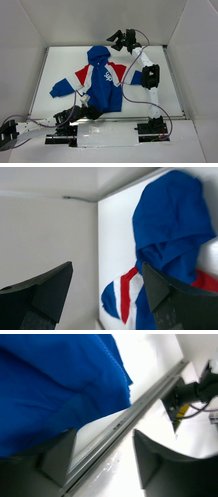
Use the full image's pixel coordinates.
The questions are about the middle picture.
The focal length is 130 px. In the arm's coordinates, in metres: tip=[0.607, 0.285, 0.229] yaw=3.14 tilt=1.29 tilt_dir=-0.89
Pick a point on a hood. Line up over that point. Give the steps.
Hood: at (173, 218)
Where the gripper would land: (211, 257)
Gap right in the image ≈ -0.043 m
Gap up in the image ≈ 0.072 m
Image right, in the arm's axes = (cos(yaw), sin(yaw)) = (cos(3.14), sin(3.14)) = (-1.000, 0.002)
Image up, in the arm's axes = (-sin(yaw), cos(yaw)) = (-0.002, -1.000)
Move = gap right * image right + gap up * image up = -0.043 * (-1.000, 0.002) + 0.072 * (-0.002, -1.000) = (0.043, -0.072) m
Goal = tip + move = (0.607, 0.285) + (0.043, -0.072) = (0.650, 0.213) m
Distance to move = sqrt(0.043^2 + (-0.072)^2) = 0.084 m
Lined up already (within 0.02 m)? 0.084 >= 0.02, so no
